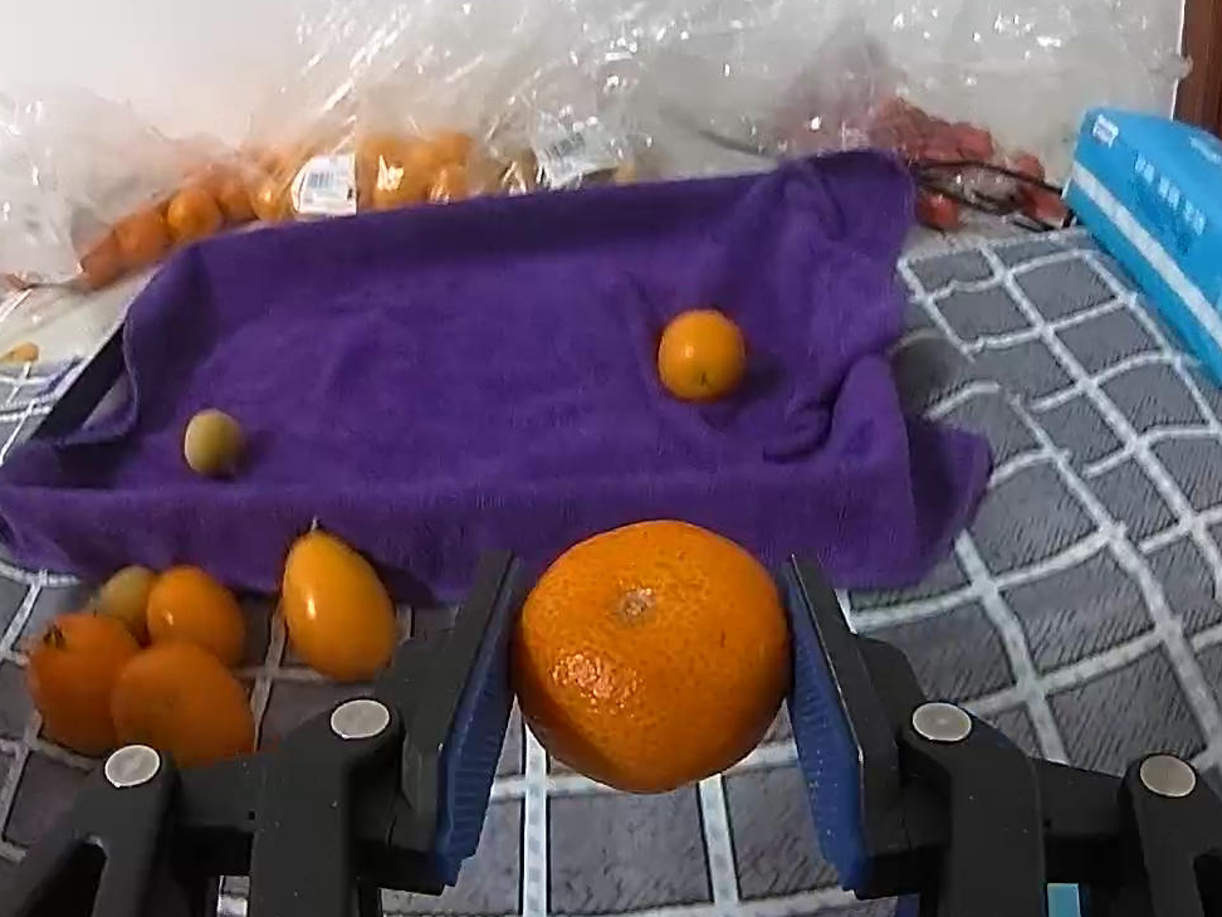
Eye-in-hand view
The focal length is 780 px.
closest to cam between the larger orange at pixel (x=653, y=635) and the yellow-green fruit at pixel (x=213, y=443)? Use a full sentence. The nearer to the camera, of the larger orange at pixel (x=653, y=635) and the yellow-green fruit at pixel (x=213, y=443), is the larger orange.
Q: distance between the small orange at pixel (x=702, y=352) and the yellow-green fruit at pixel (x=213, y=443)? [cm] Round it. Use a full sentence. In the real scene, the small orange at pixel (x=702, y=352) and the yellow-green fruit at pixel (x=213, y=443) are separated by 18 centimetres, point to point.
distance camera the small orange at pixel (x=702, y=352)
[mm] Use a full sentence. Seen from the camera, the small orange at pixel (x=702, y=352) lies at a depth of 263 millimetres.
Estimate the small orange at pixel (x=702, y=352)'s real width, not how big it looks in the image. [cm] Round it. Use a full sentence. The width across the small orange at pixel (x=702, y=352) works out to 3 centimetres.
